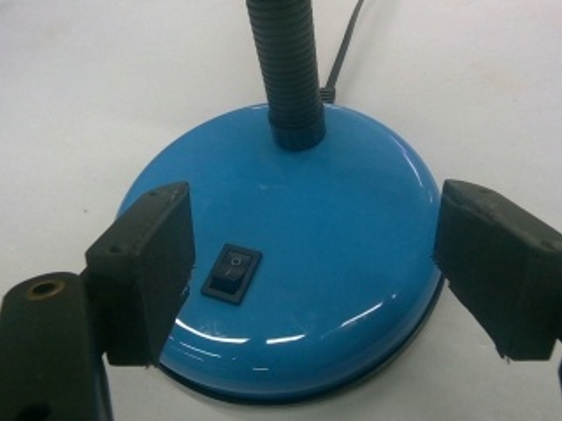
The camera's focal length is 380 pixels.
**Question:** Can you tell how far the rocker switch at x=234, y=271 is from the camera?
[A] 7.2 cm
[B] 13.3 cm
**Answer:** B

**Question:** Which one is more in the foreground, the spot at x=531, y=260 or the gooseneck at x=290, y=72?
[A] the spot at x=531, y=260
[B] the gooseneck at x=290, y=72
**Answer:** A

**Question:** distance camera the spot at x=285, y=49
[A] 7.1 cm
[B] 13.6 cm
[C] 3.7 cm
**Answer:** B

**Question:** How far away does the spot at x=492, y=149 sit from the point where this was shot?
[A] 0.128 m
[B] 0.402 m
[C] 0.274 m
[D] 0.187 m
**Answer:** D

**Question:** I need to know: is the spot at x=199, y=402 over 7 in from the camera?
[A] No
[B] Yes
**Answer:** A

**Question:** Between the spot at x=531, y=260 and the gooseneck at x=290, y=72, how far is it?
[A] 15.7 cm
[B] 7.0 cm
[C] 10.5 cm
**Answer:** C

